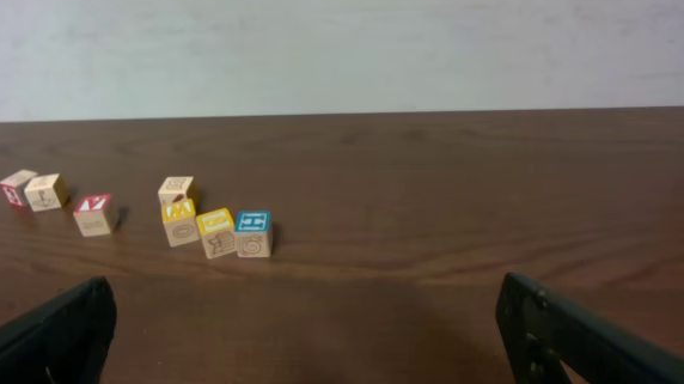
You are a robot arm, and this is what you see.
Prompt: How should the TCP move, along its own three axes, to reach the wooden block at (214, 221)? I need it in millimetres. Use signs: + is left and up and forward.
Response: (76, -116, 222)

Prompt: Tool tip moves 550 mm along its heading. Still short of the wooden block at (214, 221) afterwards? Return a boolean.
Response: false

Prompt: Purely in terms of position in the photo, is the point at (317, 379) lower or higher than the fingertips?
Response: lower

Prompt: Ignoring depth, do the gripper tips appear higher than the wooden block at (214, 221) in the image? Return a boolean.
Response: false

